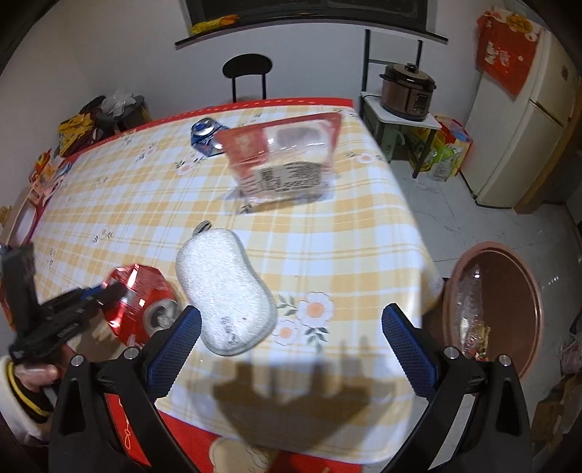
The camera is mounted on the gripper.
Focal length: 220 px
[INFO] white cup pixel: no white cup in view
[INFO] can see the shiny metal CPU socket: no
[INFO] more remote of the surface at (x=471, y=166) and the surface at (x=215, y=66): the surface at (x=471, y=166)
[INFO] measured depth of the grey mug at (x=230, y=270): not in frame
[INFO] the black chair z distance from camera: 30.6 inches
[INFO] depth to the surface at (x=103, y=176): 16.8 inches
